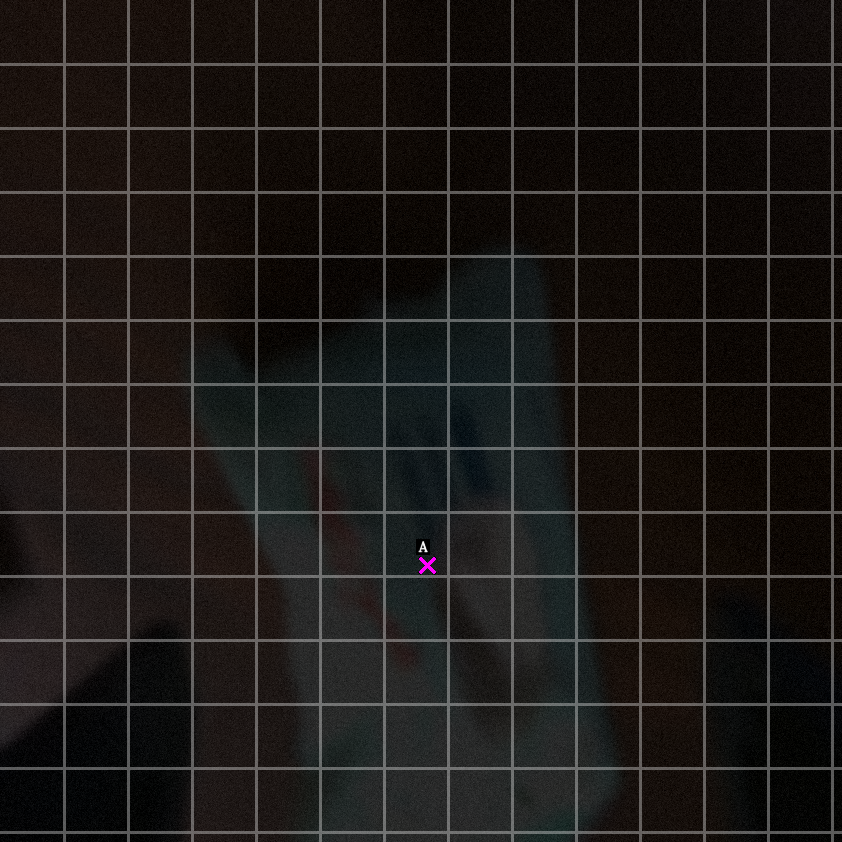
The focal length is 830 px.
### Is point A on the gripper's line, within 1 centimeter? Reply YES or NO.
NO

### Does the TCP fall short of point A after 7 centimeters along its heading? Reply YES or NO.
NO

